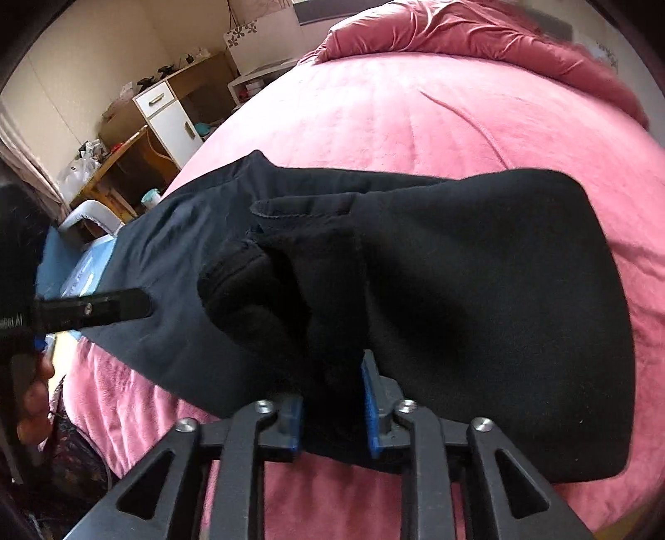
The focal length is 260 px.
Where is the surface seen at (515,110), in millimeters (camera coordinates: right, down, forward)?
(289, -281, 246)

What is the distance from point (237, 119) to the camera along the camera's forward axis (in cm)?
45.8

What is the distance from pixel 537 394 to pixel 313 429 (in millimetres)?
116

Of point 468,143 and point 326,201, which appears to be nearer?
point 326,201

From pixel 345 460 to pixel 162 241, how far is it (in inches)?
10.53

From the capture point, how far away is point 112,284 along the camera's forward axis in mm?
208

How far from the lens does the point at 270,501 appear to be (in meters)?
0.112

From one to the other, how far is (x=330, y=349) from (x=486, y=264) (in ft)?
0.309

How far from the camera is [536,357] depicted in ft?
0.312

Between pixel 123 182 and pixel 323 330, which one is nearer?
pixel 323 330

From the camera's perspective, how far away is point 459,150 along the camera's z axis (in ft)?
0.677

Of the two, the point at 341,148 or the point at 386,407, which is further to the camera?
the point at 341,148

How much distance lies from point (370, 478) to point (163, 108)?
1.735 m

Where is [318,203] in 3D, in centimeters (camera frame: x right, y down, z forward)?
(-0.9, -6.0, 17.2)

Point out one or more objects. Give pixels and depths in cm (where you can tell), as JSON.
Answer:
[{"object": "pants", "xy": [478, 290], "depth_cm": 11.7}, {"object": "blue mat", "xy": [78, 265]}, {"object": "crumpled red duvet", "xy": [478, 29]}, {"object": "white cabinet", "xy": [166, 116], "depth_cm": 99.2}]

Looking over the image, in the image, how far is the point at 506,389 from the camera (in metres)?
0.100

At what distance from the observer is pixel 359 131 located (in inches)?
10.26

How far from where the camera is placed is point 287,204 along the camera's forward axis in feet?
0.572
